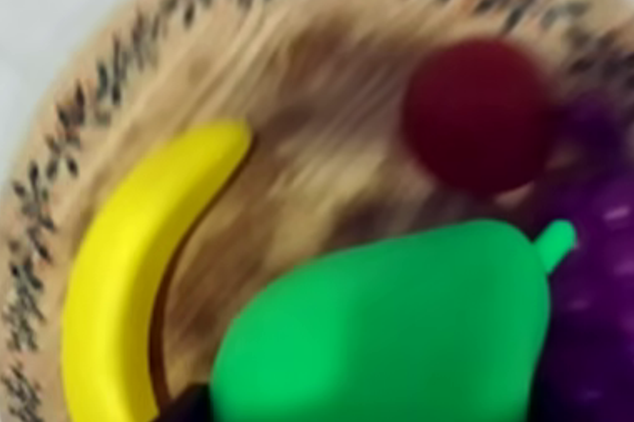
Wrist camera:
Input: the small red fruit at (479, 110) how wide
In centimetres, please. Roughly is fine.
Output: 4
Input: Which sits closer to the camera, the small red fruit at (479, 110) or the pear at (381, 381), in this frame?
Output: pear
